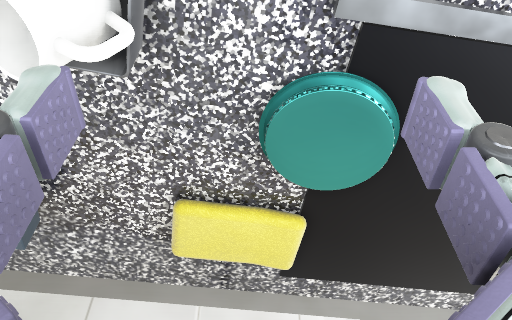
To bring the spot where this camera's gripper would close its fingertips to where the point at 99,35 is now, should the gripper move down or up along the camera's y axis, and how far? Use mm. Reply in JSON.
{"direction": "up", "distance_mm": 84}

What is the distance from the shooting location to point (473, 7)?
0.398 metres

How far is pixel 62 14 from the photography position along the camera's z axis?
0.313m

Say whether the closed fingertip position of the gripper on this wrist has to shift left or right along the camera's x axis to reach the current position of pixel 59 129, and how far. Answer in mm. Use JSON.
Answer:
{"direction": "left", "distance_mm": 53}

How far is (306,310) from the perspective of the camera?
3.641 feet

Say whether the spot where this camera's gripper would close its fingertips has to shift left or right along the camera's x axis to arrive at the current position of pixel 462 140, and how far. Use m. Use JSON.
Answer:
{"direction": "right", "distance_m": 0.059}

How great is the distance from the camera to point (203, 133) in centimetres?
49.9

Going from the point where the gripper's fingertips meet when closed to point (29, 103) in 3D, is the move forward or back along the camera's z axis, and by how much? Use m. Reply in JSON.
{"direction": "back", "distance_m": 0.026}

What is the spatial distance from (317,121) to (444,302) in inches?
18.96

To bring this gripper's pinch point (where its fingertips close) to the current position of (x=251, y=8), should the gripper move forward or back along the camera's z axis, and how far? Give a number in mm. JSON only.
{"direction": "forward", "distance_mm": 263}

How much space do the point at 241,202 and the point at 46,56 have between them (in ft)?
1.065

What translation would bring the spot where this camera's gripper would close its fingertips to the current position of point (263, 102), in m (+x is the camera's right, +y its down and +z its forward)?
(0.012, -0.044, 0.332)

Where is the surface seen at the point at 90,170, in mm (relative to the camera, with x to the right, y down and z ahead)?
(-208, 13, 538)

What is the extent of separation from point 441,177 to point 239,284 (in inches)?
24.43

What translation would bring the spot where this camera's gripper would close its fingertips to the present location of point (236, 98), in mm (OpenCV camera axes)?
(-18, -48, 328)

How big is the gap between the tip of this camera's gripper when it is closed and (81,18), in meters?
0.246

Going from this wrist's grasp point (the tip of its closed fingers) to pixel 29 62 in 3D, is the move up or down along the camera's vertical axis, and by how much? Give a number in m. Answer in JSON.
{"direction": "up", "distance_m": 0.061}

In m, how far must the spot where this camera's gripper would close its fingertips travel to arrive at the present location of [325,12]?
0.299

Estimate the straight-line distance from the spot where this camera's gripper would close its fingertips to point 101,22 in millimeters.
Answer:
259

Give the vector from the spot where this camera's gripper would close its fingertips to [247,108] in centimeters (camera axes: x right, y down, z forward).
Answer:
(-0.6, -3.8, 33.7)
